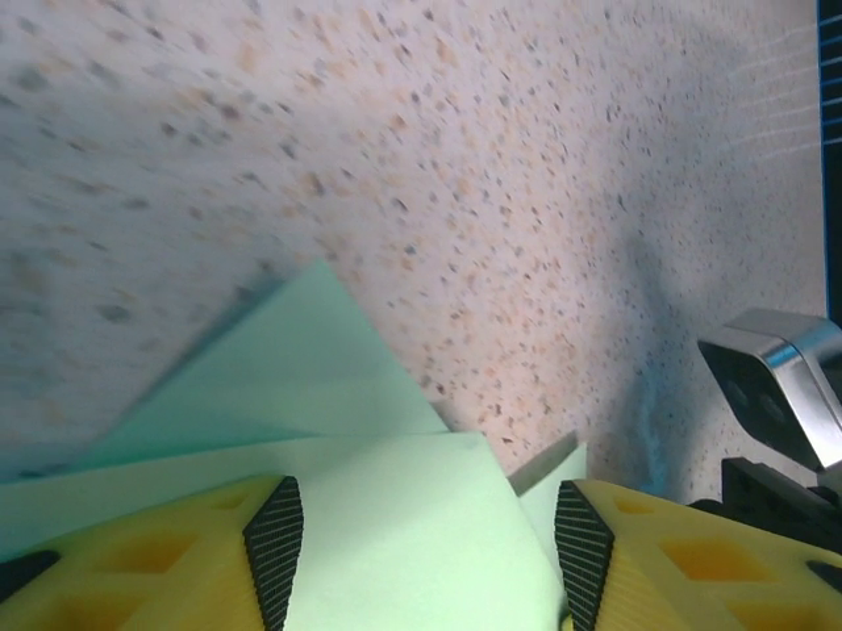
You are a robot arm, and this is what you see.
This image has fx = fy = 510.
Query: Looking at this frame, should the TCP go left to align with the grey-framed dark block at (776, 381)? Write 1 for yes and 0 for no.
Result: 0
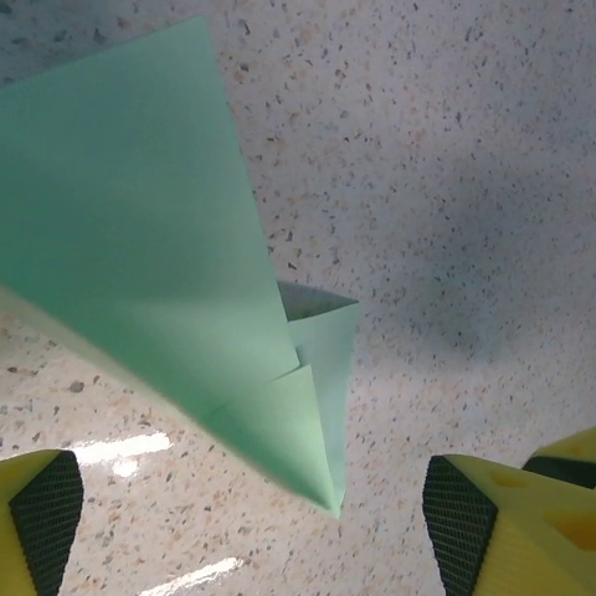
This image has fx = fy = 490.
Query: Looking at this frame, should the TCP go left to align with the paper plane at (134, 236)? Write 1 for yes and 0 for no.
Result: 1
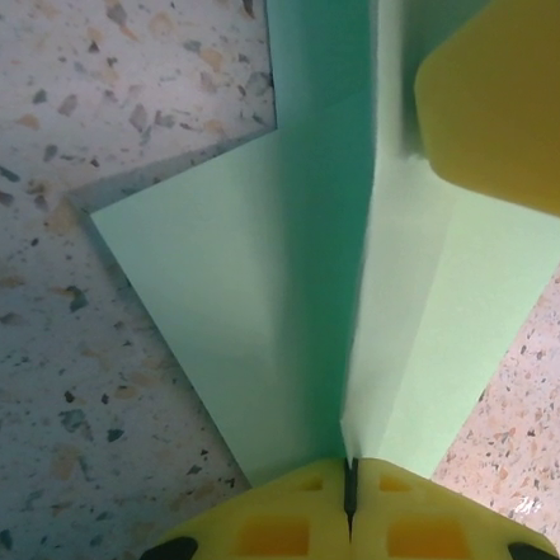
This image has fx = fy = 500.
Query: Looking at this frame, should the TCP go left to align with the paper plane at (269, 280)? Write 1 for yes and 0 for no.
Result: 1
